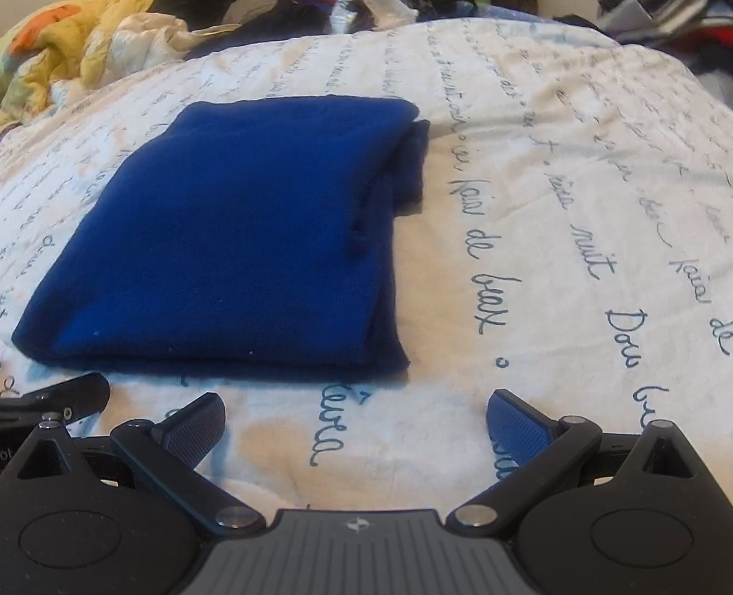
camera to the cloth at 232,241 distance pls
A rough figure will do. Roughly 190 millimetres.
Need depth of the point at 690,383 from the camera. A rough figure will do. Approximately 141 millimetres.
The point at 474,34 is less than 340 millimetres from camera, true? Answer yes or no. no
